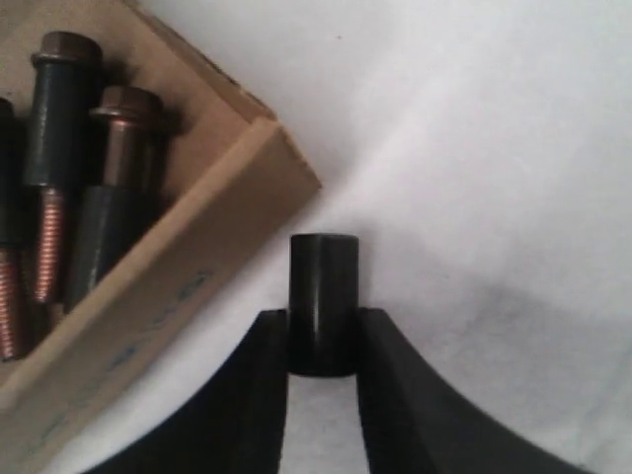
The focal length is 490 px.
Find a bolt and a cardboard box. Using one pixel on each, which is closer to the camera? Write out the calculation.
Bolt: pixel (66, 61), depth ≈ 14.7 cm
Cardboard box: pixel (238, 178), depth ≈ 10.1 cm
Depths: 10.1 < 14.7
Closer: cardboard box
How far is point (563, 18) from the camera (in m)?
0.146
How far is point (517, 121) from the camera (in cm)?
14.4
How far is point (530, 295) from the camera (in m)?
0.137
